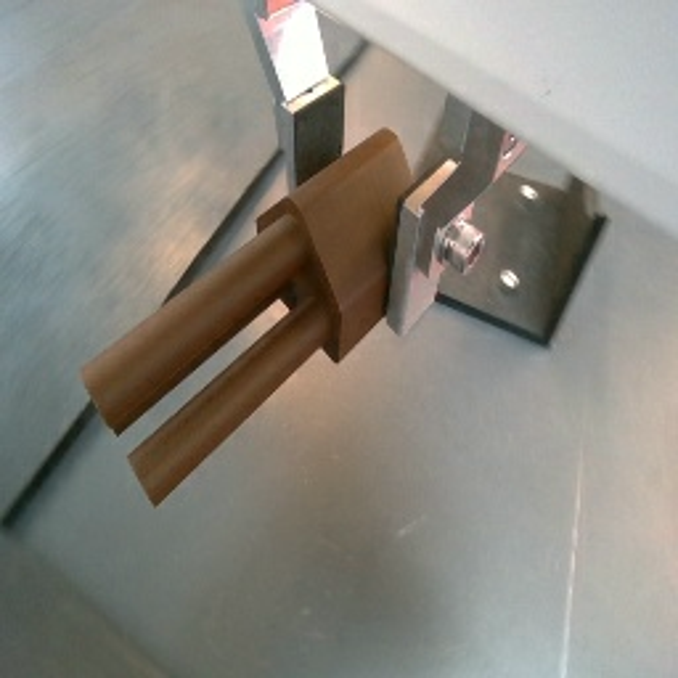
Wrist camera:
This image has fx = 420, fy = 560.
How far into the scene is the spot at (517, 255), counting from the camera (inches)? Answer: 11.1 inches
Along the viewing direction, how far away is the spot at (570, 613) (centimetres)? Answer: 18.2 centimetres
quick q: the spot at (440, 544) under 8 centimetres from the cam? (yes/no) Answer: No
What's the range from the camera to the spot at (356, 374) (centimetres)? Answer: 24.5 centimetres
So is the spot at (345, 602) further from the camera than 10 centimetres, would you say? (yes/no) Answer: Yes
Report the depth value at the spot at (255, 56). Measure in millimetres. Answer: 340 millimetres
